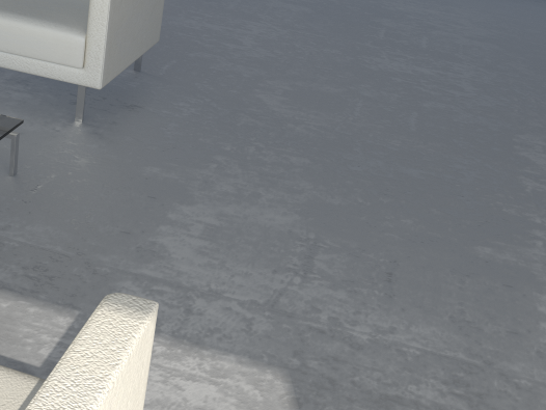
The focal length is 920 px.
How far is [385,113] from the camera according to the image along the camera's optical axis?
4.37m

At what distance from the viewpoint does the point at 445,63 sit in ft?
17.5

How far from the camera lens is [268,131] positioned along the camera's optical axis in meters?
3.91

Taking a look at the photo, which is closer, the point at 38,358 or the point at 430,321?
the point at 38,358

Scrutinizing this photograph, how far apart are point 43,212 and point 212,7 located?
301 centimetres

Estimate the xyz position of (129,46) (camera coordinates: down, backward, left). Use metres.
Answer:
(-0.67, -3.80, 0.60)

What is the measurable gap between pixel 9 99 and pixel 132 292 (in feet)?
4.92

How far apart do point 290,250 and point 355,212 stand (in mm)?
439

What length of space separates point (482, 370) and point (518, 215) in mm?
1125

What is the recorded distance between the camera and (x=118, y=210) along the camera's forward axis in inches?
119

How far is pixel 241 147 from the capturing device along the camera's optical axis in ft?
12.1

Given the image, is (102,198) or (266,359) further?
(102,198)

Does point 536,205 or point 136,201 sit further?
point 536,205

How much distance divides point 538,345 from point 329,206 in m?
0.90

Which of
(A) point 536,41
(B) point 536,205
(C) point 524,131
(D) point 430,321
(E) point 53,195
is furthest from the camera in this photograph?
(A) point 536,41

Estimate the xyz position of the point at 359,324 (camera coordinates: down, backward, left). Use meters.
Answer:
(0.34, -2.68, -0.24)

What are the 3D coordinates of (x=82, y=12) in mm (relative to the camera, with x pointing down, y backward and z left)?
(-787, -3688, 778)

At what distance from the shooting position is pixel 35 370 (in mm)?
2209

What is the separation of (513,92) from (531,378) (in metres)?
2.71

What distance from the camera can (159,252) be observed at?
283 cm

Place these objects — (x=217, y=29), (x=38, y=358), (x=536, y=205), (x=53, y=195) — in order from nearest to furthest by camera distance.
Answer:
(x=38, y=358) → (x=53, y=195) → (x=536, y=205) → (x=217, y=29)

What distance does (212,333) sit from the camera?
2.49m

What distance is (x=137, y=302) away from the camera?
4.86 ft
